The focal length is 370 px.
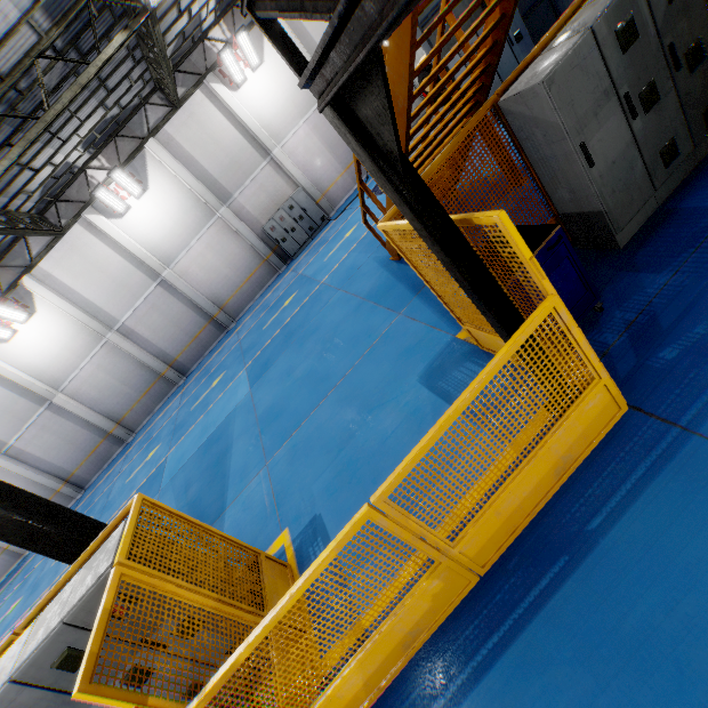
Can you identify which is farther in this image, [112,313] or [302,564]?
[112,313]

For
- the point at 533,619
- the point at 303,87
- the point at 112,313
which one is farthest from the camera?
the point at 112,313

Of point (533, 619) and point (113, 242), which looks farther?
point (113, 242)

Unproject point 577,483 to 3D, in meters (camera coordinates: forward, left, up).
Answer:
(3.17, -1.92, -1.12)

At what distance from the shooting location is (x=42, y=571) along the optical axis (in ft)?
48.0

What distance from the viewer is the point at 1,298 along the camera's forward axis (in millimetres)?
15555

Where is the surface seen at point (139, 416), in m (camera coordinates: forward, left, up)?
(19.25, 11.34, -3.29)

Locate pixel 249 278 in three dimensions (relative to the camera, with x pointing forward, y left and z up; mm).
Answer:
(19170, 5521, 3996)

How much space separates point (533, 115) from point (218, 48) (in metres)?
18.3

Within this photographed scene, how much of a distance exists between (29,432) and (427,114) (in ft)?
72.9

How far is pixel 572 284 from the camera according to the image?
3847 millimetres

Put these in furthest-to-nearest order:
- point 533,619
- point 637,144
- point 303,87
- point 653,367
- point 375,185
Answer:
point 375,185
point 637,144
point 653,367
point 533,619
point 303,87

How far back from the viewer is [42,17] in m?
8.38

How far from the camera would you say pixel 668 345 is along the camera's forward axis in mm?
3365

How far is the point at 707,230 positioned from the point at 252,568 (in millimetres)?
6276

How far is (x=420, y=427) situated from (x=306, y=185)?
17060 millimetres

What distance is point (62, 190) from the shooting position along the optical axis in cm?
1557

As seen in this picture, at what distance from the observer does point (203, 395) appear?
47.1 ft

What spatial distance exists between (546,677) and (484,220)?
317 centimetres

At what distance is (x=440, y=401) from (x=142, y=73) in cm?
1727

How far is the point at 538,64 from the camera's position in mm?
3839

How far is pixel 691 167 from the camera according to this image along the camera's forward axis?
4.45 metres

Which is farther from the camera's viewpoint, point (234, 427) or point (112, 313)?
point (112, 313)
